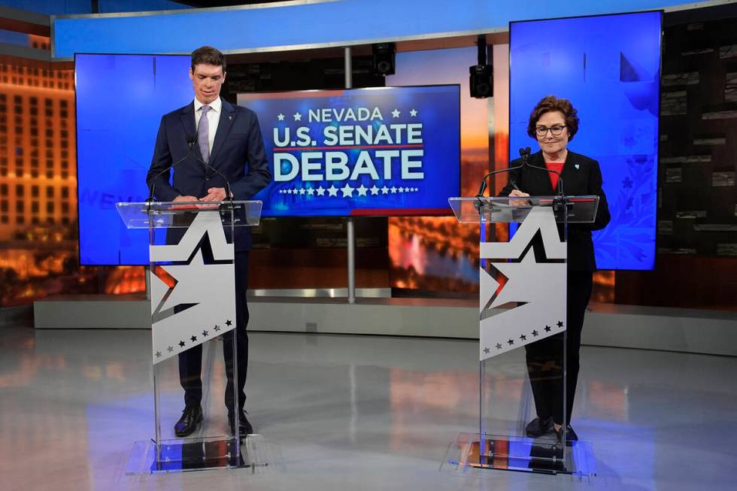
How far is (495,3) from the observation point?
18.2 ft

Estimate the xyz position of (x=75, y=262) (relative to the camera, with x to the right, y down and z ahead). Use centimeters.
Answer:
(-286, 17, 725)

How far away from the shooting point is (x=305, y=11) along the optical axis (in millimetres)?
6031

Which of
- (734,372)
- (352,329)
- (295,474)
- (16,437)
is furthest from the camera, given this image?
(352,329)

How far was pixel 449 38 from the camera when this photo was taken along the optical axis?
5.70 meters

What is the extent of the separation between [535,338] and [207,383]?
1.27m

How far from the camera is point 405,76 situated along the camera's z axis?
23.6 feet

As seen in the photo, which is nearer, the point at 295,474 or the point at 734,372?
the point at 295,474

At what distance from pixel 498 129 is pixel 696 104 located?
1.69 meters

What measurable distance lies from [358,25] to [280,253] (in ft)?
9.34

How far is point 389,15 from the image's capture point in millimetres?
5820

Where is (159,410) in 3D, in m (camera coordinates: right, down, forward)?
(-0.79, 0.62, 2.81)

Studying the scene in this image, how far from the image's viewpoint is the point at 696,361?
4.80 metres

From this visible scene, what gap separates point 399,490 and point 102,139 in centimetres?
439

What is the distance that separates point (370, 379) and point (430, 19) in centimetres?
291

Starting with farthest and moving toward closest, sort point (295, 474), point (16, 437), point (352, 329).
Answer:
point (352, 329) → point (16, 437) → point (295, 474)

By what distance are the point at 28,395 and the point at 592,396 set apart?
9.93ft

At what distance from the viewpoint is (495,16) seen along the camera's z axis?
5.55 metres

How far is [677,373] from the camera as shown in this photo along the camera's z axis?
4.47 m

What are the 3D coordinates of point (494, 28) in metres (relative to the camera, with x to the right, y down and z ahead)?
(0.94, -1.62, 5.54)

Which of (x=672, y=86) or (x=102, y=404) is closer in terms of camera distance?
(x=102, y=404)

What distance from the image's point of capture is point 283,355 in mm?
5078

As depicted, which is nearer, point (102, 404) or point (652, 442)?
point (652, 442)
